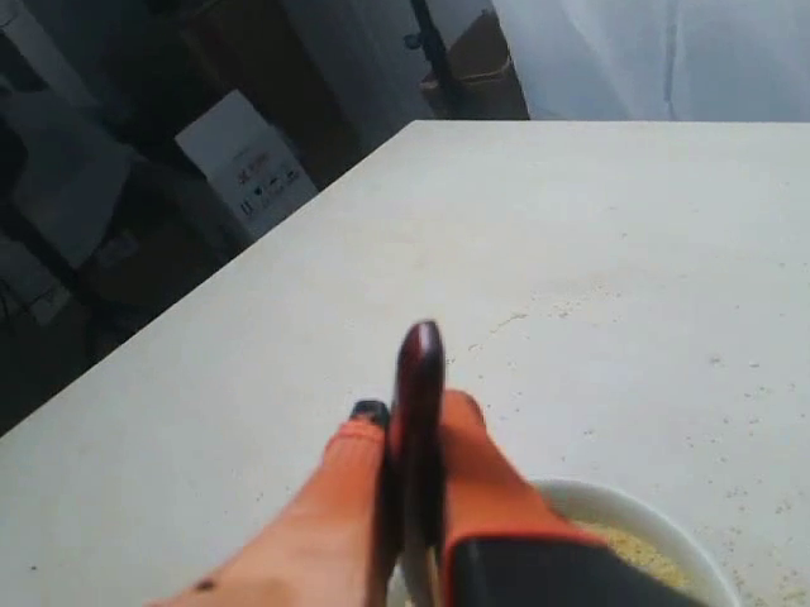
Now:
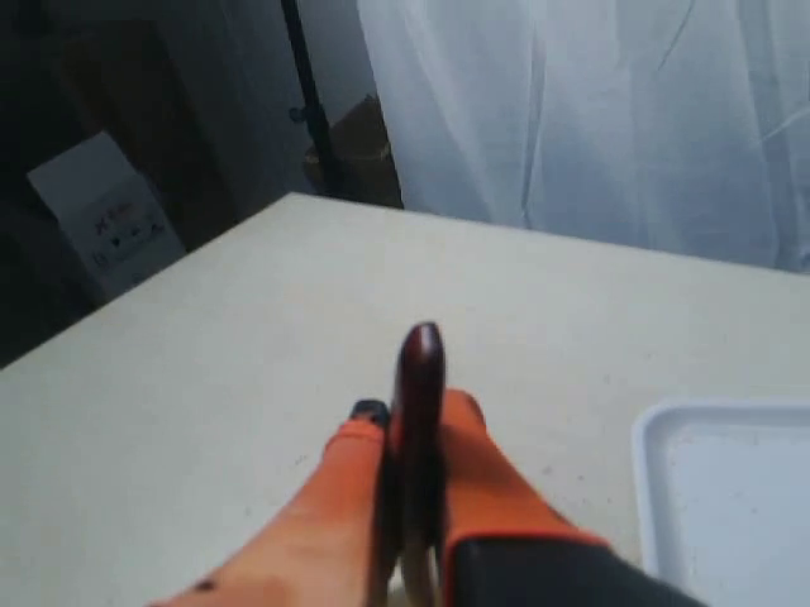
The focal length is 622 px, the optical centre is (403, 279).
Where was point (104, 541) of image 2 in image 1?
[278, 453]
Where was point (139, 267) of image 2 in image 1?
[281, 214]
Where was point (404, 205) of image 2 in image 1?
[530, 115]
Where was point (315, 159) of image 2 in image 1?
[435, 84]
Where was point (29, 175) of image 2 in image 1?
[177, 138]
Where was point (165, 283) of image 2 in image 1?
[304, 222]
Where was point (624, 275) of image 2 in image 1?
[793, 157]
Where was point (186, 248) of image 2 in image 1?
[321, 192]
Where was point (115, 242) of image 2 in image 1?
[257, 191]
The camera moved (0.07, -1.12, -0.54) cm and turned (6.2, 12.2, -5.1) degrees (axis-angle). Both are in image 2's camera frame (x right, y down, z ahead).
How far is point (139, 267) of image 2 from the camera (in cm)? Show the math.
Match in image 1: (281, 214)
Lens distortion: small
With the camera's turn undone = (281, 214) rotated by (-6.2, -12.2, 5.1) degrees = (140, 262)
Parallax in y = 262 - 267 = -5 px, too small to triangulate
Depth ~ 139.8 cm
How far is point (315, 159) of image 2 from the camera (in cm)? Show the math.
Match in image 1: (435, 84)
Lens distortion: small
With the camera's turn undone = (435, 84) rotated by (-6.2, -12.2, 5.1) degrees = (317, 152)
Parallax in y = 152 - 159 = -7 px, too small to triangulate
Depth ~ 90.9 cm
